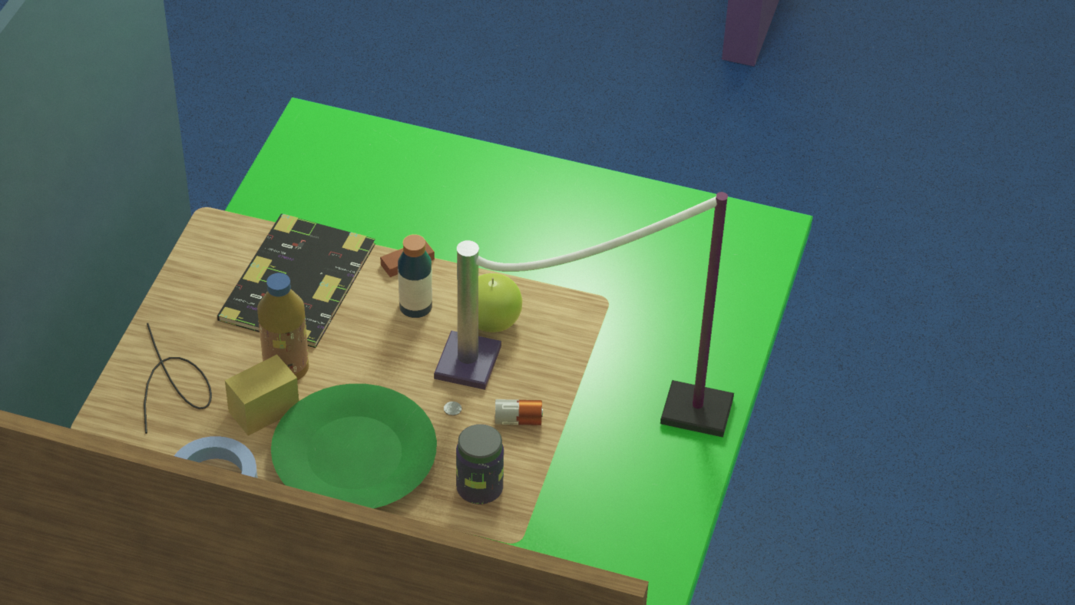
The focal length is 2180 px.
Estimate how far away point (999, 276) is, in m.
4.355
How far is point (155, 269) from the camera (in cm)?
347.3
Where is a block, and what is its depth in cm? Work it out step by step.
Position in the image: (261, 394)
Endpoints: (228, 411), (296, 377)
Span in pixels = √((296 − 228)² + (411 − 377)²) = 76 px
Real span ≈ 10.2 cm
Depth = focal length × real span ÷ span in pixels = 2180 × 10.2 ÷ 76 = 292.6 cm
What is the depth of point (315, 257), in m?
3.045
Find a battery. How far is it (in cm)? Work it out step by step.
Position in the image: (518, 411)
Endpoints: (495, 412), (542, 412)
Span in pixels = 542 − 495 = 47 px
Real span ≈ 6.1 cm
Depth = focal length × real span ÷ span in pixels = 2180 × 6.1 ÷ 47 = 282.9 cm
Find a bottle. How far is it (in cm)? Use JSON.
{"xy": [415, 278], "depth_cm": 292.7}
